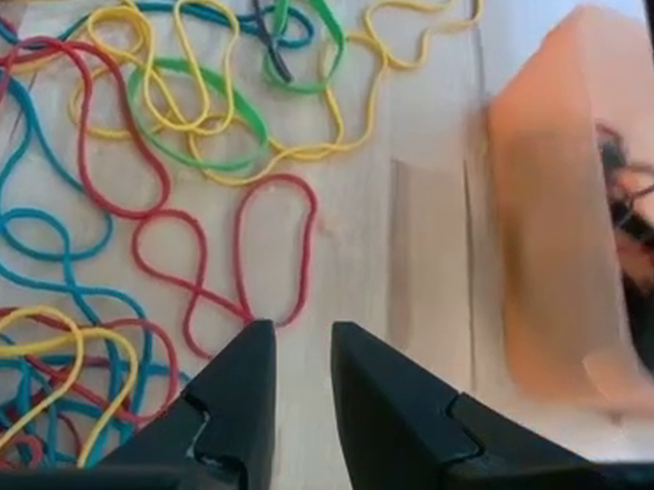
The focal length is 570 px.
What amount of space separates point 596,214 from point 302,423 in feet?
0.468

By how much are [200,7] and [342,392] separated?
0.751ft

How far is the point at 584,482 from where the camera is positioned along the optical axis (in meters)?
0.043

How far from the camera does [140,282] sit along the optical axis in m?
0.210

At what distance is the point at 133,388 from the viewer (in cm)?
19.4

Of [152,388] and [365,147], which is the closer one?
[152,388]

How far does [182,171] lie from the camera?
236mm

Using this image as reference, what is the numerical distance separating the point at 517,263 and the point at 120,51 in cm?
20.5

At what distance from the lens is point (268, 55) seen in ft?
0.913

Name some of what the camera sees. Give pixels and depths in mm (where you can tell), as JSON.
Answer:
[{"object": "loose bands", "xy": [62, 177]}, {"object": "bin", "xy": [547, 205], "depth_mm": 270}]

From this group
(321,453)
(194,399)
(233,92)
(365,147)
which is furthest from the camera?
(365,147)

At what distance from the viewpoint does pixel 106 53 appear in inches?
9.33

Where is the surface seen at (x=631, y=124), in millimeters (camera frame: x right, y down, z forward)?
(176, -70, 356)

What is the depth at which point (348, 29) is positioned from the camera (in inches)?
12.15

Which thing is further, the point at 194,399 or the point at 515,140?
the point at 515,140

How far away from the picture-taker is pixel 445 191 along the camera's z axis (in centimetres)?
29.6

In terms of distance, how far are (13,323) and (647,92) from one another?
0.338 meters

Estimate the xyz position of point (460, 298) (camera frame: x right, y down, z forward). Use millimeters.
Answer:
(61, 25, 276)
